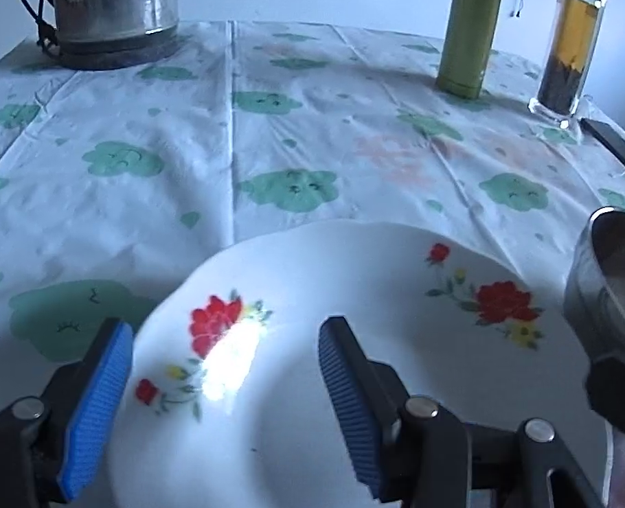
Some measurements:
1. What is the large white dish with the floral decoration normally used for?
It is normally used for serving or holding food.
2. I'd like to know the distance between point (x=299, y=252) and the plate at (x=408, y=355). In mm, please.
65 millimeters
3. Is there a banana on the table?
No, there is not.
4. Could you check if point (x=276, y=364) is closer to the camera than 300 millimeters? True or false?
True
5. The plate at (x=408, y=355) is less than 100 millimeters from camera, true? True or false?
False
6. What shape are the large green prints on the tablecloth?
Cloud-shaped.
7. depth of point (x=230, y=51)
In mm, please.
466 millimeters
